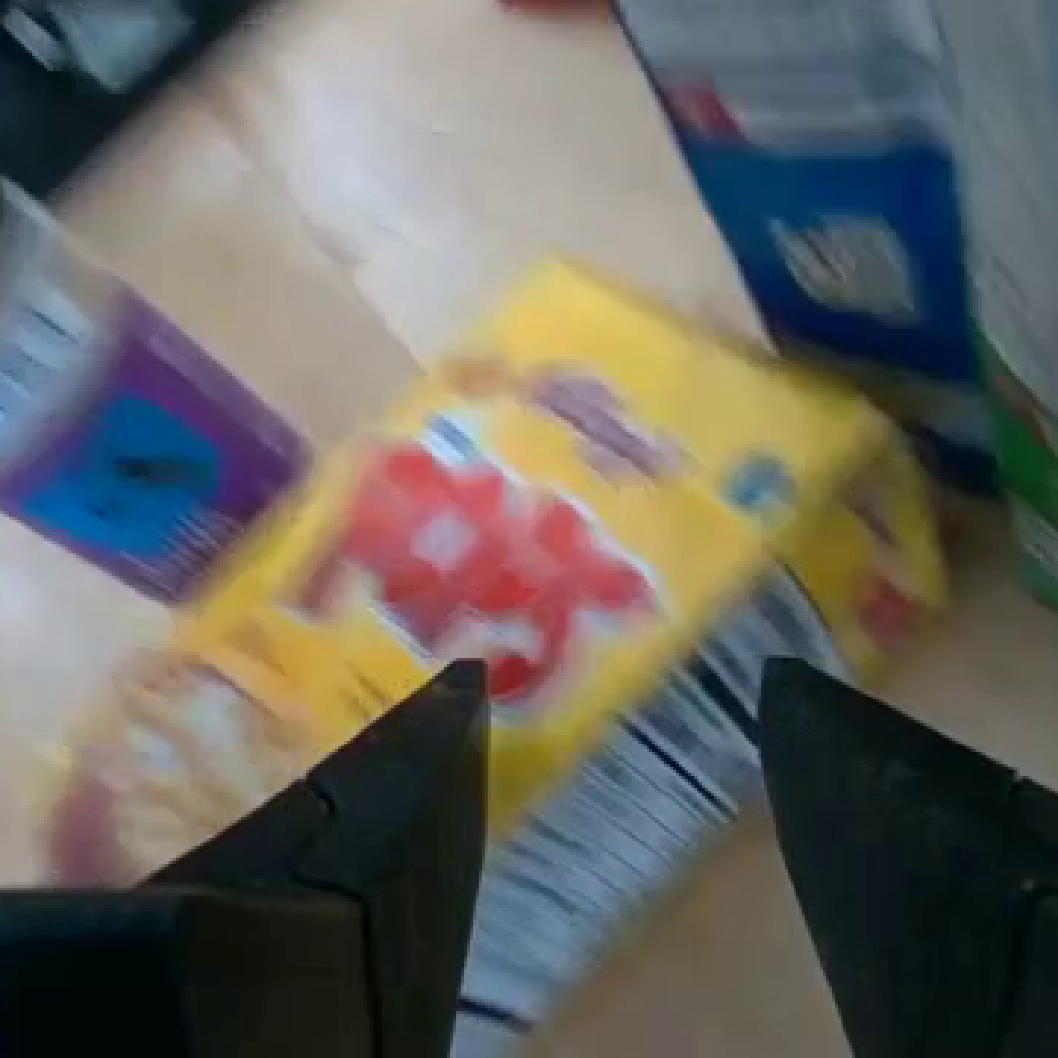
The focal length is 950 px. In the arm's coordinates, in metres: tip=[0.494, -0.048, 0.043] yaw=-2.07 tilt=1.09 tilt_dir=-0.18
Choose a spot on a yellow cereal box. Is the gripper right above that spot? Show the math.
Yellow cereal box: pixel (621, 518)
Where the gripper would land: (650, 718)
Offset right in the picture: about 0.000 m
Offset up in the picture: about 0.026 m
Picture right, in the arm's axes = (cos(yaw), sin(yaw)) = (cos(-2.07), sin(-2.07)) = (-0.479, -0.878)
Picture up, in the arm's axes = (-sin(yaw), cos(yaw)) = (0.878, -0.479)
Move = offset right * picture right + offset up * picture up = 0.000 * (-0.479, -0.878) + 0.026 * (0.878, -0.479) = (0.023, -0.012) m
New position = tip + move = (0.494, -0.048) + (0.023, -0.012) = (0.517, -0.060) m
Length of the move = sqrt(0.023^2 + (-0.012)^2) = 0.026 m
Lined up (within 0.02 m)? 0.026 >= 0.02, so no
